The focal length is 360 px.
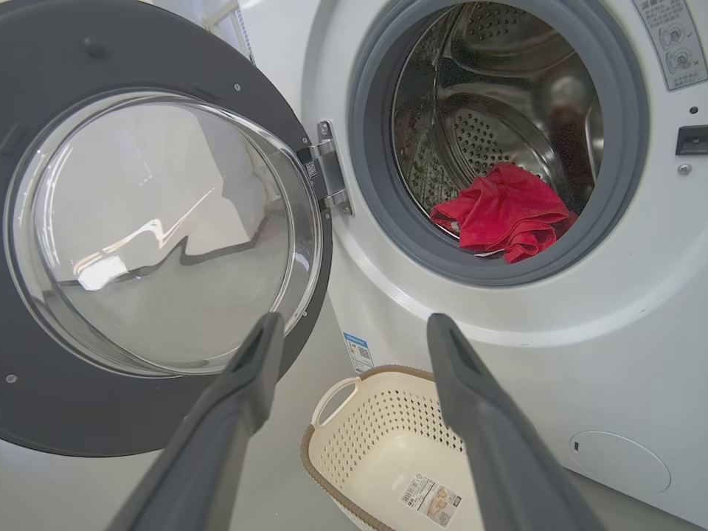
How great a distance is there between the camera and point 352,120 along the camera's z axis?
43.9cm

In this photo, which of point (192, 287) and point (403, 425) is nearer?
point (192, 287)

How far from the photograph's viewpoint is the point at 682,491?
35.4 centimetres

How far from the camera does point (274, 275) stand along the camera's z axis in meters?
0.461

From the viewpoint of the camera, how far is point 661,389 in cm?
32.2

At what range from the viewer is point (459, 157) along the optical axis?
2.134 feet

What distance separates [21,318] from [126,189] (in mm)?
133

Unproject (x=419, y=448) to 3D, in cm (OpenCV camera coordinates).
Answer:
(10.4, 28.8, 55.7)

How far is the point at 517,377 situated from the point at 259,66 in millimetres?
512

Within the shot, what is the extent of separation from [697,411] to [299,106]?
20.71 inches

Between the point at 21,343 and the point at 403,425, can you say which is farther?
the point at 403,425

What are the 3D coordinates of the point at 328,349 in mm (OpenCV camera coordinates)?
(-56, 196, 830)

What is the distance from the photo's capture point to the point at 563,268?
1.171 feet

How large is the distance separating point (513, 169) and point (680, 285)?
0.835 ft

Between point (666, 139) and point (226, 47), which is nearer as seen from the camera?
point (666, 139)

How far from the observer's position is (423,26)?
33.8 centimetres

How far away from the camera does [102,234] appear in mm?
304

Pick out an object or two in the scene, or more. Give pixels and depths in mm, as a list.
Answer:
- clothes [506,210]: 455 mm
- grey gasket [625,192]: 284 mm
